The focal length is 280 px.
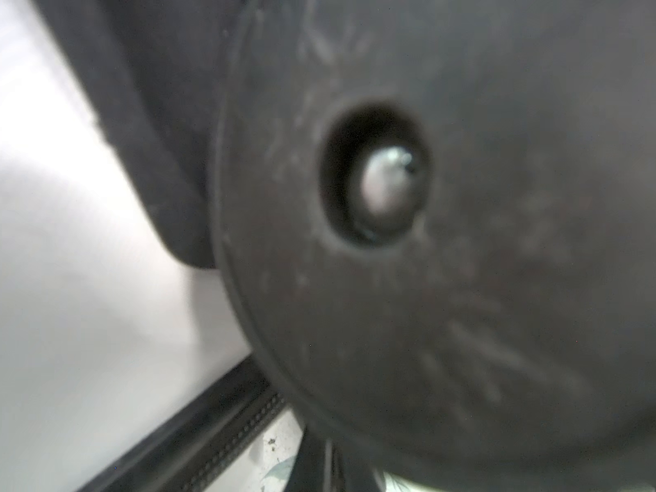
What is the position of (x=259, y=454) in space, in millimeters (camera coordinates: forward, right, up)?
(170, -42, -120)

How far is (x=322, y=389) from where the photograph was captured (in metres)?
0.06

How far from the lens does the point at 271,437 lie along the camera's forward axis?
0.18 metres

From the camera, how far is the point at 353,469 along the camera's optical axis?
6.2 cm

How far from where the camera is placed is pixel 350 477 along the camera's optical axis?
0.06 m

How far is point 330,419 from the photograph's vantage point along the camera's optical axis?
6.3cm

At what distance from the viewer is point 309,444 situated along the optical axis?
0.224 ft

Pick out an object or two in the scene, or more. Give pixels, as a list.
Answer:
- blurred black wheel (447, 255)
- white shell (21, 213)

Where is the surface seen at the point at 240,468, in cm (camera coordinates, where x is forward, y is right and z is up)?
(16.5, -5.2, -12.4)

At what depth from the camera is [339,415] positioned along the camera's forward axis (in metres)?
0.06

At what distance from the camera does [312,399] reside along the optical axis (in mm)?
64
